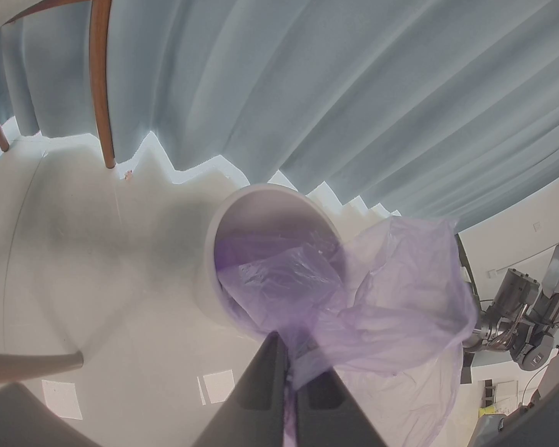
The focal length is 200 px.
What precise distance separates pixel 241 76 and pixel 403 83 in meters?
0.333

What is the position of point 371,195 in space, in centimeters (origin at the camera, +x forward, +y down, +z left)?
(81.4, -12.5, -40.3)

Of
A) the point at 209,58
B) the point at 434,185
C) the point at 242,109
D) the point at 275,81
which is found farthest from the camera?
the point at 434,185

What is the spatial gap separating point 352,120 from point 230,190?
0.372 metres

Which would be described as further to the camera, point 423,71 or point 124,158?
point 124,158

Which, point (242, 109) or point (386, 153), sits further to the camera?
point (386, 153)

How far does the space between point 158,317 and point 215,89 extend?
0.443 meters

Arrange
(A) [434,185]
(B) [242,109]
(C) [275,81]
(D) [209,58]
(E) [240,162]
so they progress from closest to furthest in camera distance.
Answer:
(D) [209,58] → (C) [275,81] → (B) [242,109] → (E) [240,162] → (A) [434,185]

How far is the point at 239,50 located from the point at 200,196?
1.133ft

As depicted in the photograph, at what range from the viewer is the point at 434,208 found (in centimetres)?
102.0

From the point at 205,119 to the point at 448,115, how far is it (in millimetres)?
614

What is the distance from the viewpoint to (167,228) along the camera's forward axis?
0.419 meters

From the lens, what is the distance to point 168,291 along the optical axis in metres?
0.364

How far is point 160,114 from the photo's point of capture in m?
0.407

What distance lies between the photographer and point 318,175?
1.885ft

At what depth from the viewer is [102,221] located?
1.119 ft

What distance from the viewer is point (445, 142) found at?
513mm

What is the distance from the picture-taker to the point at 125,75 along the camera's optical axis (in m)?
0.238

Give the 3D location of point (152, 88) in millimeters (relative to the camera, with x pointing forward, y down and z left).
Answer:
(353, -307, 288)

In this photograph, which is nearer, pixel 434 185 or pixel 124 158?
pixel 124 158

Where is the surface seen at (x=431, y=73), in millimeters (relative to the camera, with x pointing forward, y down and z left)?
(279, -308, -305)

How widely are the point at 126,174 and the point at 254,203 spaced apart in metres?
0.366

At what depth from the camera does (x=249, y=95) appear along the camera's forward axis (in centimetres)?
40.1
